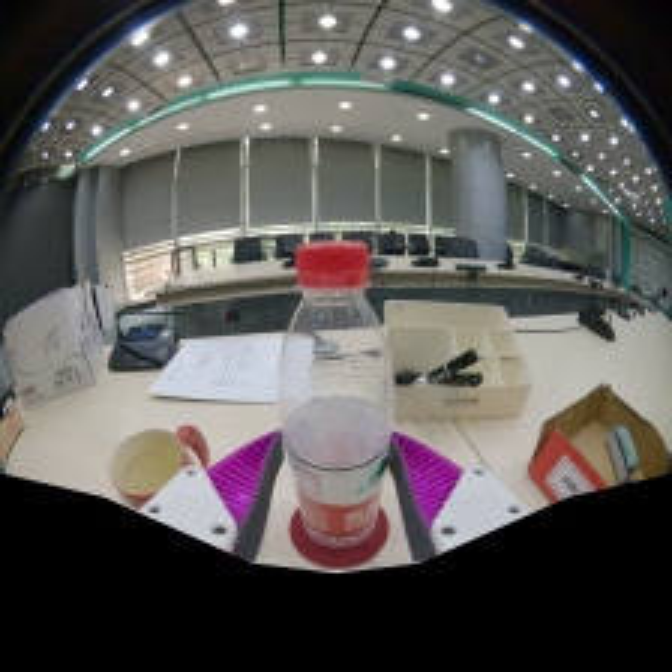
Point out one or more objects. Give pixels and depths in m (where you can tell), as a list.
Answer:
- orange carton (601, 445)
- black phone (142, 346): 0.475 m
- white packet (52, 346)
- clear plastic bottle (337, 391)
- open cardboard box (568, 445)
- beige cup (145, 463): 0.157 m

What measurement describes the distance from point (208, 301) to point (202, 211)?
363.5 cm

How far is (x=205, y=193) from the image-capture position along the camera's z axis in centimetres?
388.2

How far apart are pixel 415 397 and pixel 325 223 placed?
5.064 m

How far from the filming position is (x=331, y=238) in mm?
4833

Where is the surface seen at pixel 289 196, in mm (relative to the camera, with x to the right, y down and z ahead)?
(-912, -2617, 4425)

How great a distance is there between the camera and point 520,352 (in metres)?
0.331

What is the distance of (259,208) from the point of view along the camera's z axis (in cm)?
436.0

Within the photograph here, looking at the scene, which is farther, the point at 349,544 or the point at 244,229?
the point at 244,229

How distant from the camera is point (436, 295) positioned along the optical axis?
1834mm

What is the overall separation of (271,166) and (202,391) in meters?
5.024

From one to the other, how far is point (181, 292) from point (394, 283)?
4.579 ft

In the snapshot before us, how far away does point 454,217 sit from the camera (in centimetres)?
384.0

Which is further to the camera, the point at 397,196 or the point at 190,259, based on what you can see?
the point at 397,196

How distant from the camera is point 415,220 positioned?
526.5 cm

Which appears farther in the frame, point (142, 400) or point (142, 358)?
point (142, 358)

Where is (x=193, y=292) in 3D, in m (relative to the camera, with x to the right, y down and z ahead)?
(-0.925, -0.270, 1.488)

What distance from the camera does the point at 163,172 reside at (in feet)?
11.045
